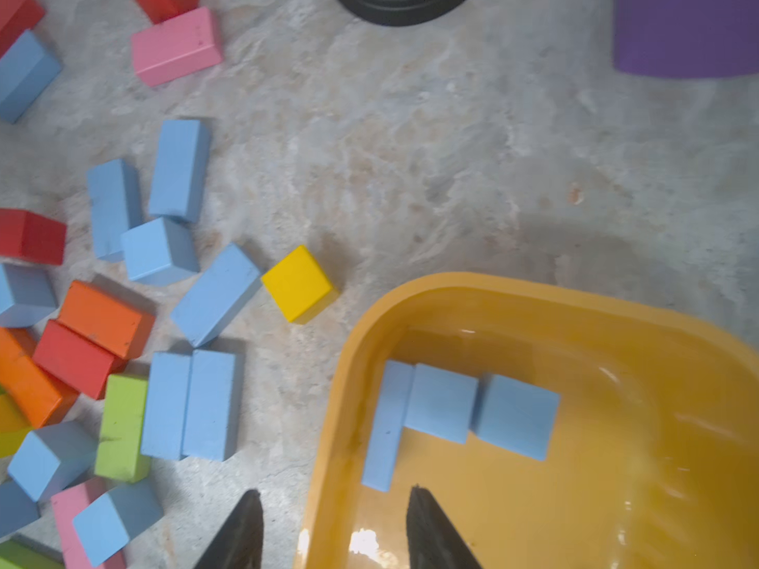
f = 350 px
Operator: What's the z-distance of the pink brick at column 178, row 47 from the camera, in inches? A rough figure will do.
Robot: 10 in.
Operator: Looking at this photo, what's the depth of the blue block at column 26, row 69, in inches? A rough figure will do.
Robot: 11 in.
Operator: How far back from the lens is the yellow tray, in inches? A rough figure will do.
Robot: 6 in.
